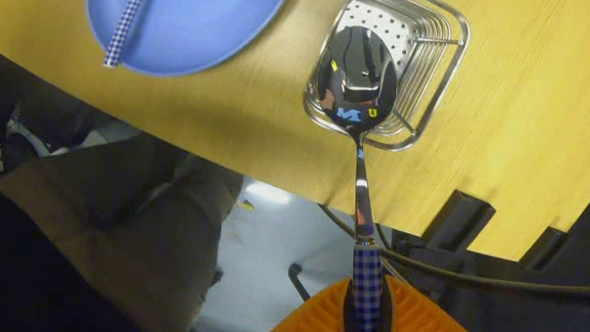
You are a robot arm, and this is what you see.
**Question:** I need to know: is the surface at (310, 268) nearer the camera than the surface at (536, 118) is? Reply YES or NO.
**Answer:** NO

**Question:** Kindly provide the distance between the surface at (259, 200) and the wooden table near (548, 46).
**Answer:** 114.3 cm

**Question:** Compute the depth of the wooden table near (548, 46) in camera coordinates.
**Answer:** 22.5 cm

